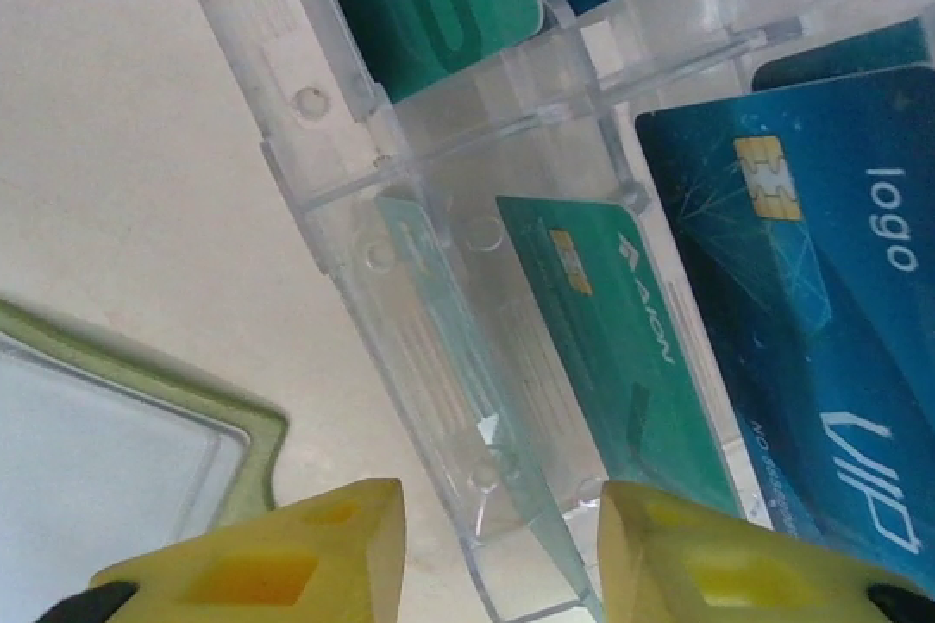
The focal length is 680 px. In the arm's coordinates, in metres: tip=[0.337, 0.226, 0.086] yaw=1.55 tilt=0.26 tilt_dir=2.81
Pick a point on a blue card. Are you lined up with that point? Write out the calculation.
Blue card: pixel (827, 356)
Spot straight below the gripper: (480, 346)
Gap right in the image ≈ 0.041 m
Gap up in the image ≈ 0.023 m
Image right, in the arm's axes = (cos(yaw), sin(yaw)) = (cos(1.55), sin(1.55)) = (0.021, 1.000)
Image up, in the arm's axes = (-sin(yaw), cos(yaw)) = (-1.000, 0.021)
Move = gap right × image right + gap up × image up = 0.041 × (0.021, 1.000) + 0.023 × (-1.000, 0.021) = (-0.022, 0.041) m
New position = tip + move = (0.337, 0.226) + (-0.022, 0.041) = (0.315, 0.267) m
Distance to move = √((-0.022)² + 0.041²) = 0.047 m
Lined up (within 0.02 m)? 0.047 ≥ 0.02, so no
